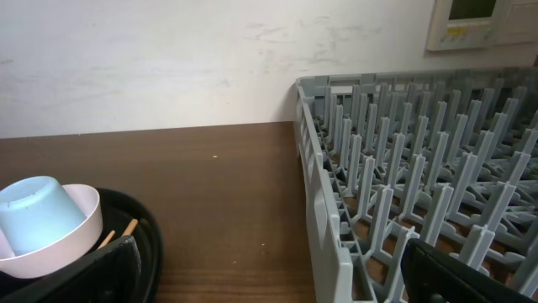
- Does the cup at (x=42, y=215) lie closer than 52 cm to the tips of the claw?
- Yep.
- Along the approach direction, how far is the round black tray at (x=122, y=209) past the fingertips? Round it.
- Approximately 21 cm.
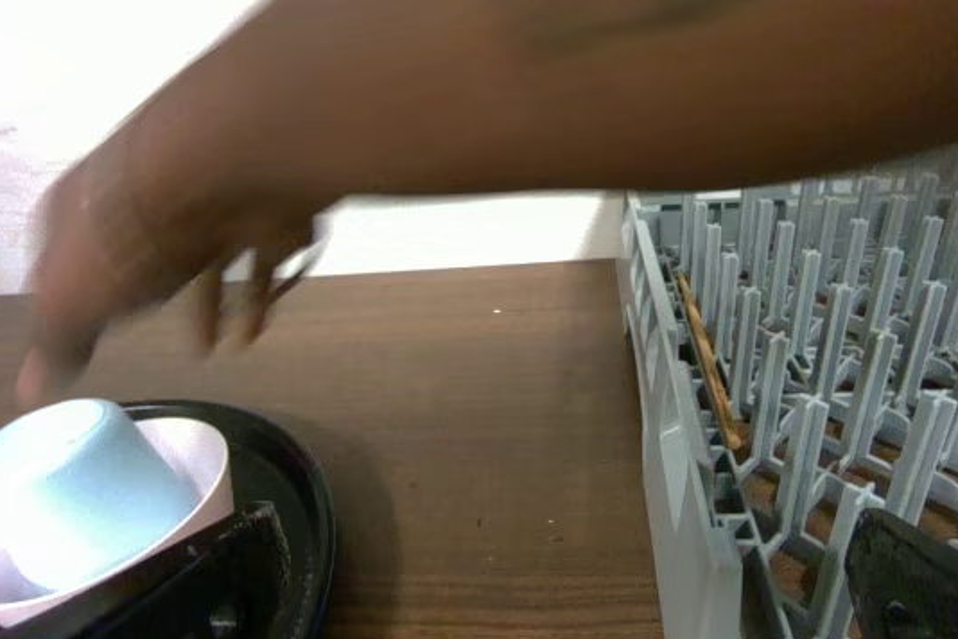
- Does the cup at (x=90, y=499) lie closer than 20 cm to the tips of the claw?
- Nope.
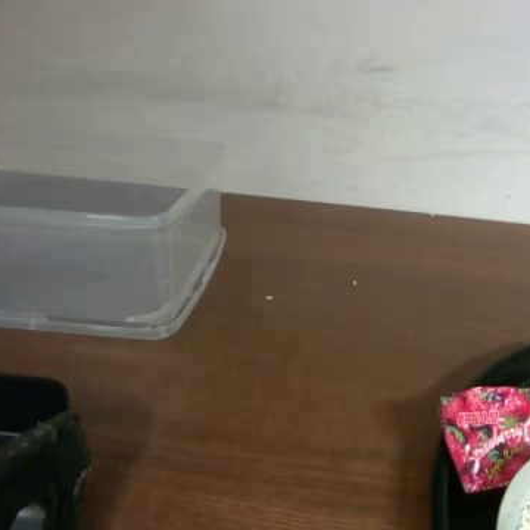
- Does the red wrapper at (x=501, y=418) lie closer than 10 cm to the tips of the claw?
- Nope.
